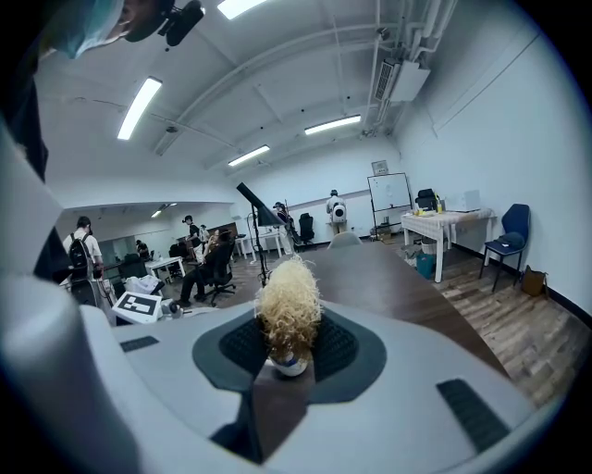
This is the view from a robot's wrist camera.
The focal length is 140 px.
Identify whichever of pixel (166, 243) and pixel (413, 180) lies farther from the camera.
Pixel (166, 243).
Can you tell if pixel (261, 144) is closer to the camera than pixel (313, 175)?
Yes.
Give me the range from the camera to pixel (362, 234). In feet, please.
12.9 ft.
